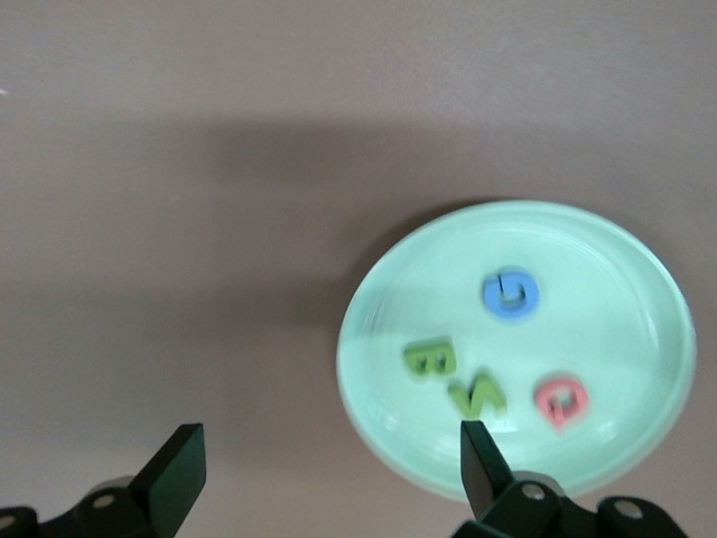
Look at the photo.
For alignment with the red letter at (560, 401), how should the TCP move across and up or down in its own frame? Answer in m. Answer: 0.140 m right; 0.037 m down
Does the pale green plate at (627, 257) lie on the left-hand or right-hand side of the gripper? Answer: right
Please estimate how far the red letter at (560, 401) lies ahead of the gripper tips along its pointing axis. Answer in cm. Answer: 10.7 cm
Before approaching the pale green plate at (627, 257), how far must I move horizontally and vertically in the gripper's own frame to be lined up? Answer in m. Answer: 0.156 m right; 0.059 m up
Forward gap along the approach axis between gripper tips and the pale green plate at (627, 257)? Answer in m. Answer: 0.075 m
